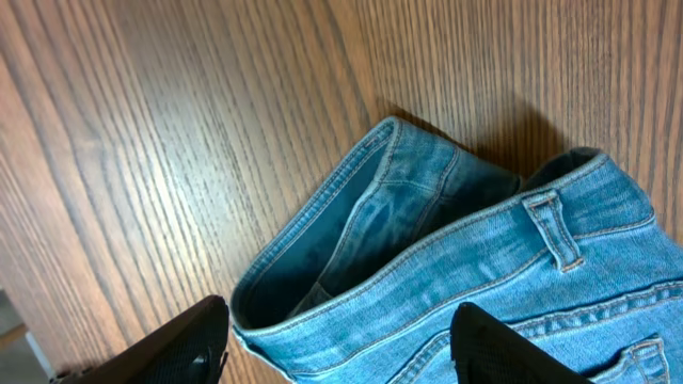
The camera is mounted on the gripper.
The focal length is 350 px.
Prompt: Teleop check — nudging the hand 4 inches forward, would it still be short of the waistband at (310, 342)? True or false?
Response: False

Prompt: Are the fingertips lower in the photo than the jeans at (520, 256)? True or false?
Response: True

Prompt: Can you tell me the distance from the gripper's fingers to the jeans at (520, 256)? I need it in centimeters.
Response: 9.4 centimeters

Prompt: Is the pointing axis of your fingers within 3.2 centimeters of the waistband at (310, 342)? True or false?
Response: False

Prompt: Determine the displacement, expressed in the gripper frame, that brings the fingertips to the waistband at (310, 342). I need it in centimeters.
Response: 1.4 centimeters to the left, then 5.8 centimeters down, then 4.0 centimeters forward

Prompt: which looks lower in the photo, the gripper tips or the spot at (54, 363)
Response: The spot at (54, 363)

